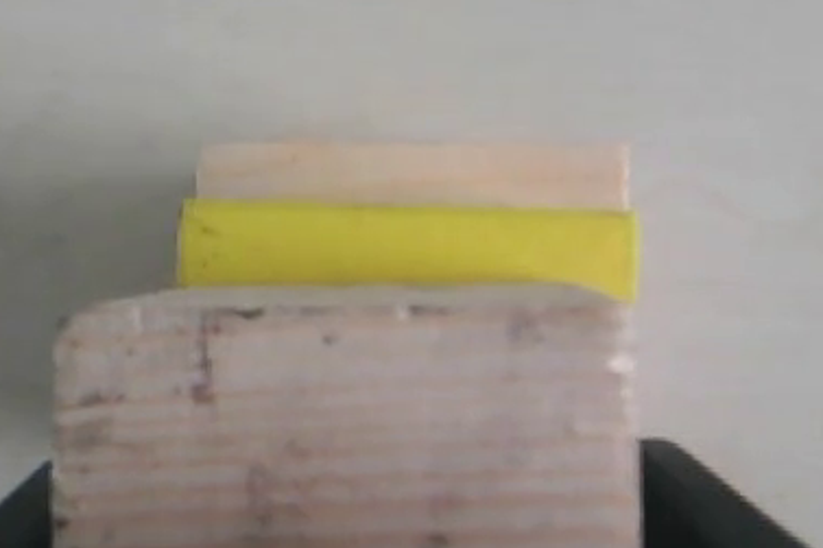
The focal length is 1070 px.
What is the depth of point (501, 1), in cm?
28.0
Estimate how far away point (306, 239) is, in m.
0.144
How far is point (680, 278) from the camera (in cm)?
27.6
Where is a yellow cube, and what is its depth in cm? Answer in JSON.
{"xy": [404, 243], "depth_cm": 14.3}
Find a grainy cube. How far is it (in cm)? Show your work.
Pixel: (346, 533)
Endpoints: (53, 538), (640, 538)
Apparent span = 640 - 53 = 587 px
Actual span ≈ 5.1 cm
Distance from the camera = focal length · actual span / apparent span = 1070 · 5.1 / 587 = 9.3 cm
